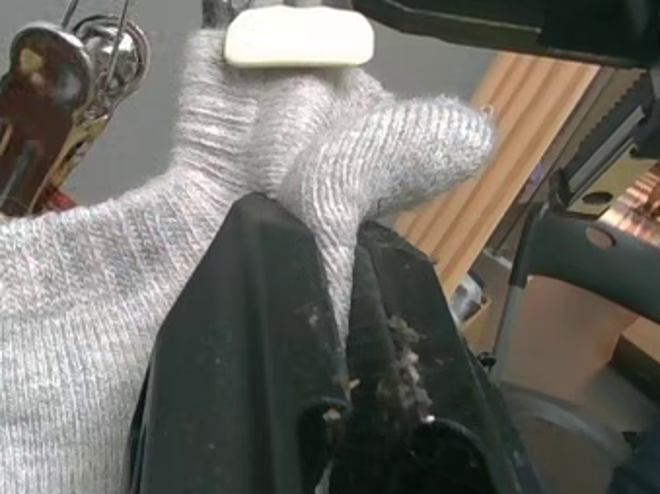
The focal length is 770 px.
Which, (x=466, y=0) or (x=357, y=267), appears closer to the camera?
(x=357, y=267)

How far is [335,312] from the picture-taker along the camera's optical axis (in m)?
0.078

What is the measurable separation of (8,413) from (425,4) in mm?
82

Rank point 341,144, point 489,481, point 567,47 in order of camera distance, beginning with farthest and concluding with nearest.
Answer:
point 567,47
point 341,144
point 489,481

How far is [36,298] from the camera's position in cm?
9.9

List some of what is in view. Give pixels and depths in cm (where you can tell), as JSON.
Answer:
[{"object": "adjacent clip", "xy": [28, 119]}, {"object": "metal clip", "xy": [291, 34], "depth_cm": 10.2}, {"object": "light grey sock", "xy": [96, 382], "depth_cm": 9.7}]

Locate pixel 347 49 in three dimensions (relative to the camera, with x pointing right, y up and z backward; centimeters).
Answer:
(0.2, 2.6, -10.2)

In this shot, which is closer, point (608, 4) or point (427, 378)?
point (427, 378)

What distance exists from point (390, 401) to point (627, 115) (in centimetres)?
8.5

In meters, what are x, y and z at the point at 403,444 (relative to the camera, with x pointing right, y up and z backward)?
(0.006, -0.016, -0.065)

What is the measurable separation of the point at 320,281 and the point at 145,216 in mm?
39

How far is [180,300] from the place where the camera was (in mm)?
78

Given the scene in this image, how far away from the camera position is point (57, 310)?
0.099 metres

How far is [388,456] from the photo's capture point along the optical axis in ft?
0.219

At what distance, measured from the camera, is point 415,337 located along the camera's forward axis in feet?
0.241

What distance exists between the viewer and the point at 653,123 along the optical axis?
0.410 feet

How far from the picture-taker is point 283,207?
0.289ft
